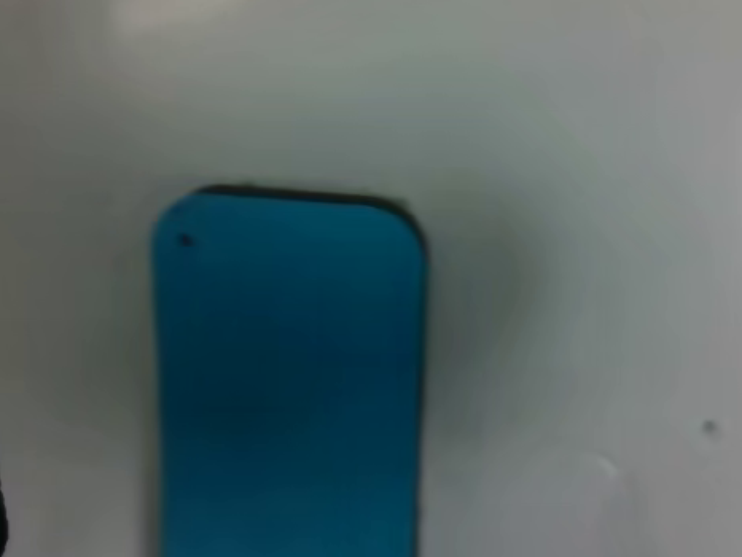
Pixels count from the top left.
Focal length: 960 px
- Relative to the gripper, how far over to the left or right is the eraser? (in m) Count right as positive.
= -0.022
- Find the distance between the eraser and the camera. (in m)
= 0.187
